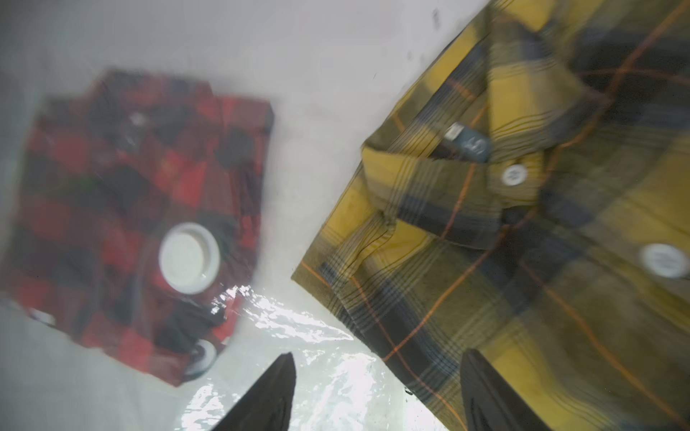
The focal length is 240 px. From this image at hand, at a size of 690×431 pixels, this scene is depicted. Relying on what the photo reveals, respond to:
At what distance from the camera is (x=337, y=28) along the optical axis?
9.76 inches

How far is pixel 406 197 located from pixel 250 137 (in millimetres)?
154

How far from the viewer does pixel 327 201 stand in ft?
0.731

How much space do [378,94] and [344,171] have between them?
0.078m

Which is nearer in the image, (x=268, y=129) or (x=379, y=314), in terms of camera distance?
(x=379, y=314)

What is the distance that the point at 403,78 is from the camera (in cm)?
23.1

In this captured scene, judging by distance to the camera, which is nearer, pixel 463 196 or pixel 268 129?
pixel 463 196

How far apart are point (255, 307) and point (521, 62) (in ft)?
0.927

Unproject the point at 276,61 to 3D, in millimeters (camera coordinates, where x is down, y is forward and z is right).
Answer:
(-153, 255, -73)

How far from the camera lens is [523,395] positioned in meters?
0.136

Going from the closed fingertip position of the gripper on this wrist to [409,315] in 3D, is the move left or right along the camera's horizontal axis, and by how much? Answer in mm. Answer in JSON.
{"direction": "right", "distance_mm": 42}

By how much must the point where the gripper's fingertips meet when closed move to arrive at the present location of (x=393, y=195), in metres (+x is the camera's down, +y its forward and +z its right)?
(-0.066, 0.089, 0.031)

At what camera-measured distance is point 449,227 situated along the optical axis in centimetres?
17.0

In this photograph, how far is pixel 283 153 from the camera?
23.7cm

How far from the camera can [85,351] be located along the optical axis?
243mm

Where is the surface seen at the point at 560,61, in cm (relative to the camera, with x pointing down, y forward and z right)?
(-10.7, 17.8, 15.9)

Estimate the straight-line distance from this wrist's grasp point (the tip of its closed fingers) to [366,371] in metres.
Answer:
0.124

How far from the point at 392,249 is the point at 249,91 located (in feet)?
0.691

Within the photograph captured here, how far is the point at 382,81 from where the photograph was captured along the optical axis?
23.4cm

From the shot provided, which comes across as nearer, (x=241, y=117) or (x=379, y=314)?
(x=379, y=314)

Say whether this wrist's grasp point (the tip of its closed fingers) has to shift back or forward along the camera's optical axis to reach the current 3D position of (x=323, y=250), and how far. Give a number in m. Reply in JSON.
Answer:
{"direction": "forward", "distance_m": 0.110}

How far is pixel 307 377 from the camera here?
0.205m

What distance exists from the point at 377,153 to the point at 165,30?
294 mm

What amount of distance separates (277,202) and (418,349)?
164 mm

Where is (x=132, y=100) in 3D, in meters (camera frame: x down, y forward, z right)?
(-0.114, 0.253, -0.224)
